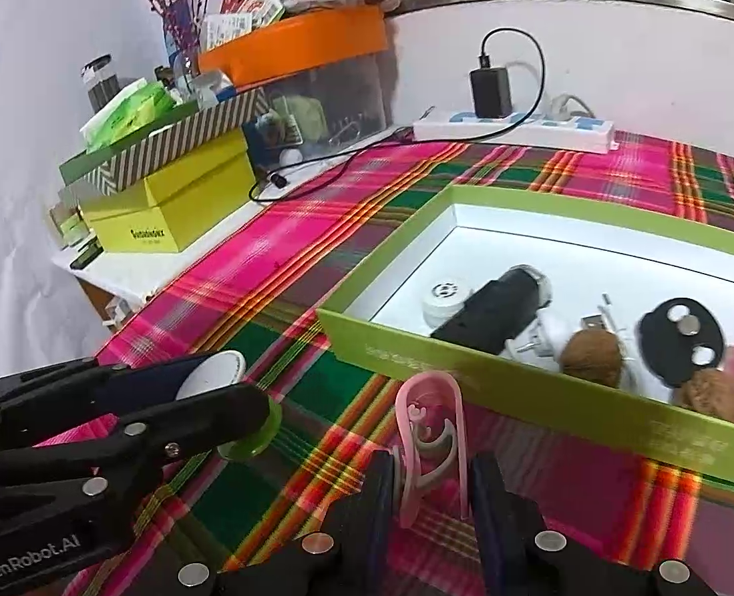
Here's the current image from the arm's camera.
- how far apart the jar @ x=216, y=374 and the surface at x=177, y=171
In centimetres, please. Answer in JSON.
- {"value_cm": 34.7}
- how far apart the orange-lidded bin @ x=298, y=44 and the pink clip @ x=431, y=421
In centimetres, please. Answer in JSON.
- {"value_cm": 51.4}
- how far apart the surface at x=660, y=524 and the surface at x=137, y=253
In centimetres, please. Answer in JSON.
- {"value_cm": 59.1}
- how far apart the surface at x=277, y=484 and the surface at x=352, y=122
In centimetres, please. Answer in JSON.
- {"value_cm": 55.2}
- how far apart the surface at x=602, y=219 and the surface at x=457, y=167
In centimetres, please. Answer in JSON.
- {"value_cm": 21.4}
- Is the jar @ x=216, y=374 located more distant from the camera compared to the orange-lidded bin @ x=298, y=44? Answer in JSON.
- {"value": false}
